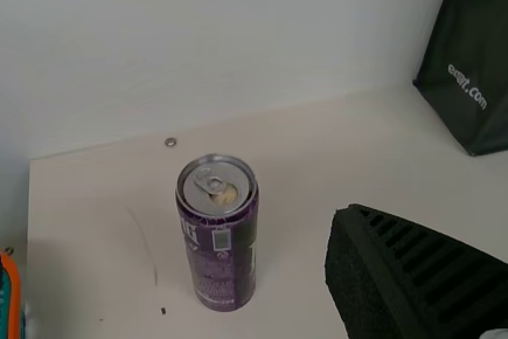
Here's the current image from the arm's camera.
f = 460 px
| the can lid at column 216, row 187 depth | 31 centimetres. |
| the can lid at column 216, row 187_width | 5 centimetres. |
